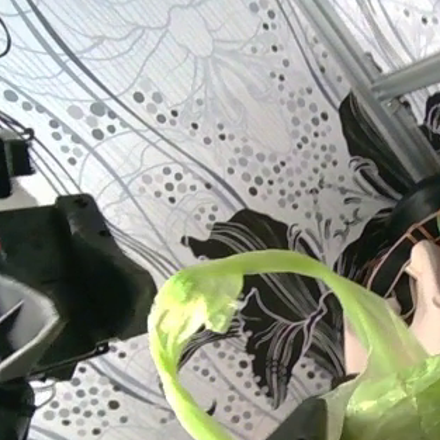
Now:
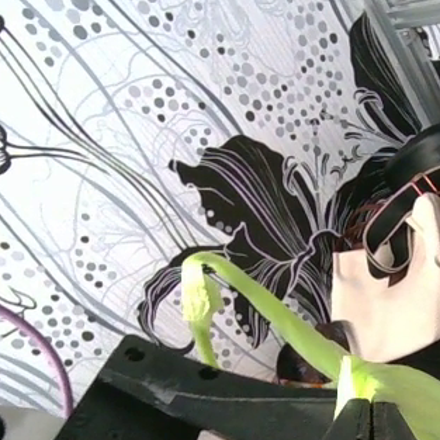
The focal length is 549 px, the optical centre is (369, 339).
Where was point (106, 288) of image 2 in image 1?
[129, 358]
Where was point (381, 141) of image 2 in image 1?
[380, 203]
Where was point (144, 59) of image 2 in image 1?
[154, 151]
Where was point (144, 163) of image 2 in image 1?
[158, 241]
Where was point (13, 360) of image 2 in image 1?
[45, 431]
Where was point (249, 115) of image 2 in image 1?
[252, 191]
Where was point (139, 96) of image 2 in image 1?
[151, 182]
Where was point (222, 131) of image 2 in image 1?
[228, 207]
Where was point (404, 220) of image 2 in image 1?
[403, 269]
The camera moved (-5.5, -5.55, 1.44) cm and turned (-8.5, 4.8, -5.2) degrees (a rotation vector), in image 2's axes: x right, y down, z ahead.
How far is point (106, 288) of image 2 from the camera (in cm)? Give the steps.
Match in image 1: (129, 358)
Lens distortion: small
Corrected for the turn = (129, 358) rotated by (8.5, -4.8, 5.2) degrees = (72, 250)
Disparity in y = 250 − 288 = -38 px
Pixels from centre = 250 − 339 = -89 px
Depth = (focal length × move down − pixels from centre × move ahead) / disparity = (549 × (-5.55) − (-89) × 1.44) / (-38) = (-3046.95 − (-128.16)) / (-38) = -2918.79 / (-38) = 76.8 cm
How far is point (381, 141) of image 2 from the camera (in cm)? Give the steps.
Match in image 1: (380, 203)
Lens distortion: small
Corrected for the turn = (380, 203) rotated by (8.5, -4.8, 5.2) degrees = (350, 112)
Disparity in x = 350 − 381 = -31 px
Pixels from centre = 350 − 369 = -19 px
Depth = (focal length × move right − pixels from centre × move ahead) / disparity = (549 × (-5.5) − (-19) × 1.44) / (-31) = (-3019.5 − (-27.36)) / (-31) = -2992.14 / (-31) = 96.5 cm
